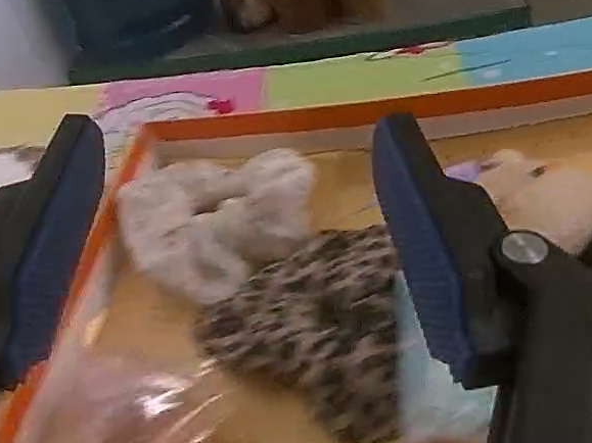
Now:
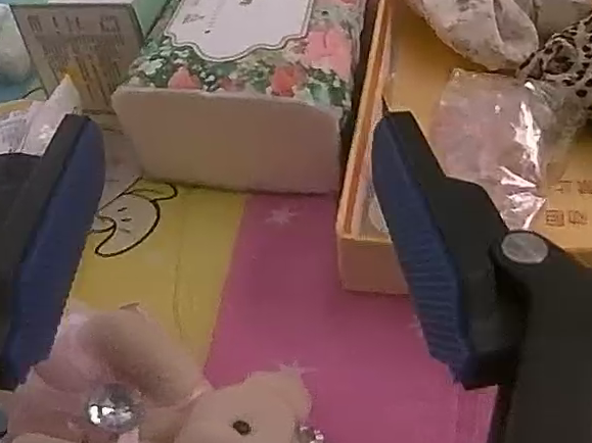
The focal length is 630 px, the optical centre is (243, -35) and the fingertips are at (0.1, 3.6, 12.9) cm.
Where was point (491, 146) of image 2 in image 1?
[99, 429]
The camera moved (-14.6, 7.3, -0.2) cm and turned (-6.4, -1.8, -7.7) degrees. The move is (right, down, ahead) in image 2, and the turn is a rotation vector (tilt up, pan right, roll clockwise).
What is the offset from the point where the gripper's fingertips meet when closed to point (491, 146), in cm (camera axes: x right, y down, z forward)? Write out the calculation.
Same point in image 1: (99, 429)
Lens distortion: too large to triangulate
Estimated depth ~ 19.2 cm
Right of the camera ~ 8.3 cm
Down from the camera ~ 6.1 cm
Offset = (right, down, depth) - fingertips = (8.3, 6.1, 19.2) - (0.1, 3.6, 12.9) = (8.2, 2.5, 6.3) cm
Between the fingers? no
